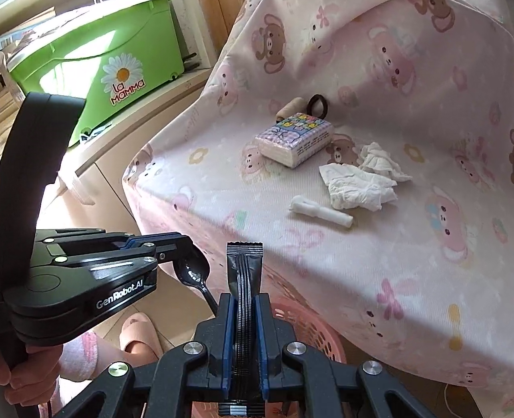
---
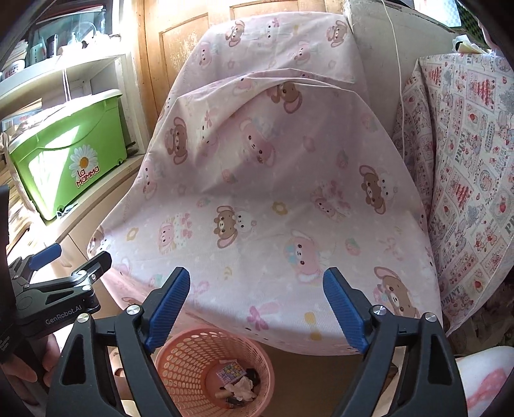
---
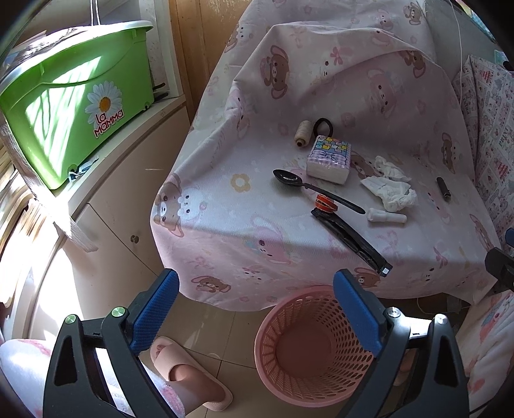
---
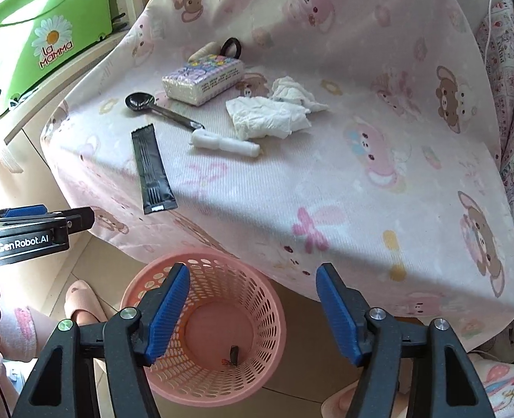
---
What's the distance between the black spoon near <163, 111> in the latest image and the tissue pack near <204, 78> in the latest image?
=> 50 mm.
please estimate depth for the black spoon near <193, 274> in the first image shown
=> 188 mm.
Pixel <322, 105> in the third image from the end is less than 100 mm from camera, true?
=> No.
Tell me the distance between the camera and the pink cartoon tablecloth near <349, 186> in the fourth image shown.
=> 154 mm.
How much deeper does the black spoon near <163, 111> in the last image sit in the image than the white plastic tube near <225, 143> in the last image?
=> 30 mm.
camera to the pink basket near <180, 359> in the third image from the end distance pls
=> 351 mm.
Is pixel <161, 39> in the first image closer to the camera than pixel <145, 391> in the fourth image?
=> No.
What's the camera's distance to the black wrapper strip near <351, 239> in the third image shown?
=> 173 mm.
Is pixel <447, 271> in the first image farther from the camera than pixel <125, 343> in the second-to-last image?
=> Yes.
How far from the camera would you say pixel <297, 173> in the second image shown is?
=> 319 mm.
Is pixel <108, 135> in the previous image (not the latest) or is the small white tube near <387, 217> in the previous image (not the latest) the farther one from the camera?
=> Pixel <108, 135> in the previous image (not the latest).
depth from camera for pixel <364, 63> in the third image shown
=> 203 mm.
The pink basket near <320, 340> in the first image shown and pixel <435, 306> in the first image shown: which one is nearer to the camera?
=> Pixel <435, 306> in the first image shown.
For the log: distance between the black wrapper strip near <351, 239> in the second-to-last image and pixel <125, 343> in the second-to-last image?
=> 188 mm.
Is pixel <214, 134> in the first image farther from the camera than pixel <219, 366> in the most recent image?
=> No.
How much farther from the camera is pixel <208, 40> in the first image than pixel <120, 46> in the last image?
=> 344 mm.
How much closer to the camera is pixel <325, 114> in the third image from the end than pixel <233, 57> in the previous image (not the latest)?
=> 38 mm.
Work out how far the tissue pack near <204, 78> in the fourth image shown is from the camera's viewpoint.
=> 190 mm.
